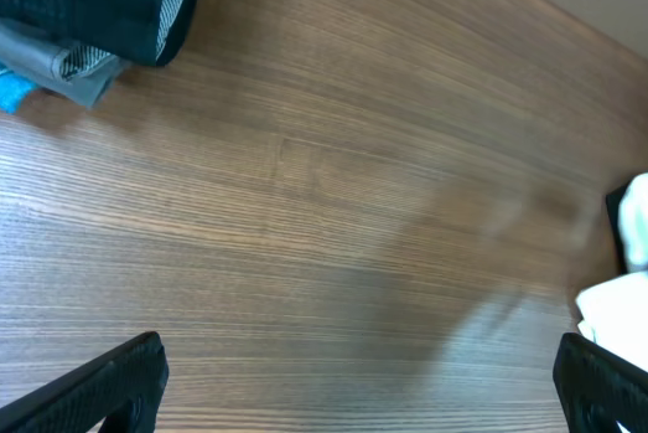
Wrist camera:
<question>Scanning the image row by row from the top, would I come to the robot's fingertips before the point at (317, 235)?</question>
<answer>No.</answer>
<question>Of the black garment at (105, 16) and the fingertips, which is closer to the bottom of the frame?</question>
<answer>The fingertips are nearer the bottom of the frame than the black garment at (105, 16).</answer>
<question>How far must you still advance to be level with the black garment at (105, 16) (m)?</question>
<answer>Around 0.140 m to go.</answer>
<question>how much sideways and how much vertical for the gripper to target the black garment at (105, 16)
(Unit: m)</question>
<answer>0.122 m to the left and 0.072 m up in the end effector's frame.</answer>
